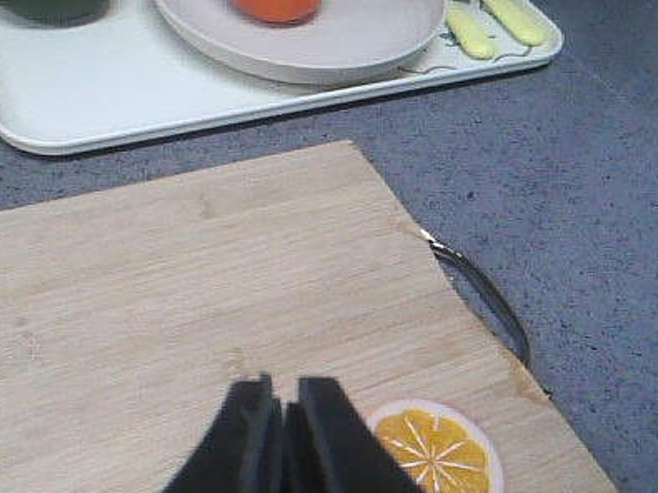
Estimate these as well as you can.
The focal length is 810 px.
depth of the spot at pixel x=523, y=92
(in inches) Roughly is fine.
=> 21 in
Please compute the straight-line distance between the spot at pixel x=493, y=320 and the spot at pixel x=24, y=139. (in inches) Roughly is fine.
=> 10 in
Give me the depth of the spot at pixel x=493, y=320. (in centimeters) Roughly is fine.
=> 40 cm
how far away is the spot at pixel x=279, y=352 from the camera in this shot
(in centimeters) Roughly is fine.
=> 35 cm
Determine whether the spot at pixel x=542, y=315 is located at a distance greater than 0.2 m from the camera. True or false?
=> True
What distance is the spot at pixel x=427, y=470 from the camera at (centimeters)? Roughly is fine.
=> 32 cm
